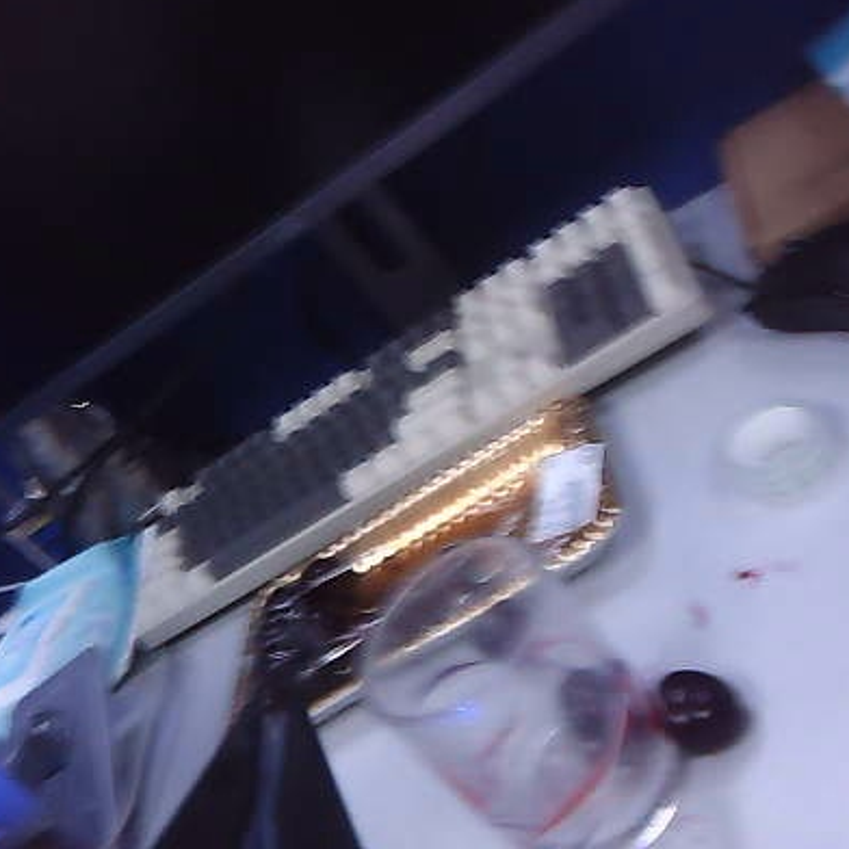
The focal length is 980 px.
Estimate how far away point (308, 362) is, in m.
0.80
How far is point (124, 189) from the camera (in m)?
0.63
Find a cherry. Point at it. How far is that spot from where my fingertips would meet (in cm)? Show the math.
Where the fingertips would meet: pixel (273, 709), depth ≈ 9.6 cm
Cherry: pixel (702, 709), depth ≈ 33.5 cm
Forward = object depth − fingertip depth = 33.5 − 9.6 = 23.9 cm
Right of the fingertips ≈ 12.3 cm
Down from the fingertips ≈ 9.2 cm
Straight-line distance = √(forward² + right² + down²) = √(23.9² + 12.3² + 9.2²) = 28.4 cm
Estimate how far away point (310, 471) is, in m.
0.66
